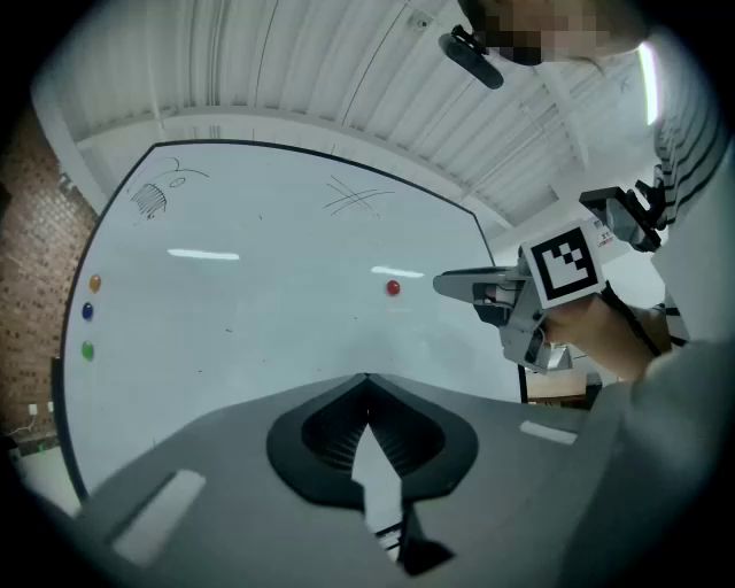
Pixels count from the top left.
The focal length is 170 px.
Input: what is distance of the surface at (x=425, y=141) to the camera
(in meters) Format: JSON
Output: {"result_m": 1.430}
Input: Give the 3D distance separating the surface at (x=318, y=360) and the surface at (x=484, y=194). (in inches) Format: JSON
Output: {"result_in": 119.7}
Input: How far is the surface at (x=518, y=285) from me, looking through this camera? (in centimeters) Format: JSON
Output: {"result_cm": 16.2}
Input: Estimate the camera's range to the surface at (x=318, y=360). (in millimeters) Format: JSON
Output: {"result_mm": 247}
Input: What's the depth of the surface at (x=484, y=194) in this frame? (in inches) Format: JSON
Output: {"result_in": 83.1}
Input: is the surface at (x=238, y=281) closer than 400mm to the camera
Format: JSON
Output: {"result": true}
